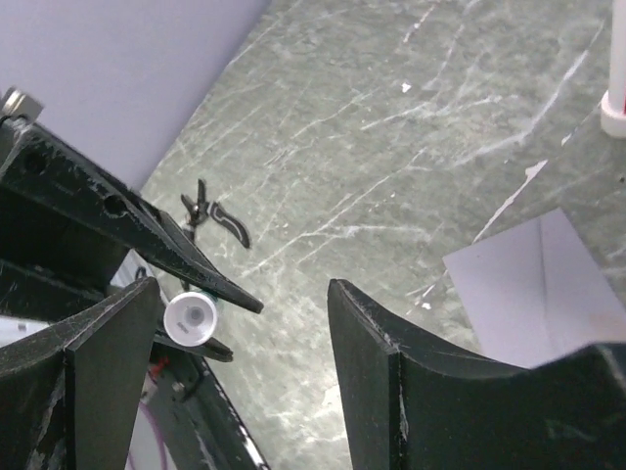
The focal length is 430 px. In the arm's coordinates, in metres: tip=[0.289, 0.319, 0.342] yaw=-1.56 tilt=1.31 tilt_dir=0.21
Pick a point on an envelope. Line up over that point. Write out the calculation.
Envelope: at (544, 308)
Going straight down, the gripper lands at: (469, 357)
Error right in the image: about 0.067 m
Error up in the image: about 0.036 m
Image right, in the arm's axes = (cos(yaw), sin(yaw)) = (cos(-1.56), sin(-1.56)) = (0.011, -1.000)
Image up, in the arm's axes = (-sin(yaw), cos(yaw)) = (1.000, 0.011)
Move = error right * image right + error up * image up = 0.067 * (0.011, -1.000) + 0.036 * (1.000, 0.011) = (0.037, -0.067) m
New position = tip + move = (0.289, 0.319) + (0.037, -0.067) = (0.326, 0.252) m
Distance to move = sqrt(0.037^2 + (-0.067)^2) = 0.077 m
Lined up before the move (within 0.02 m)? 0.077 >= 0.02, so no
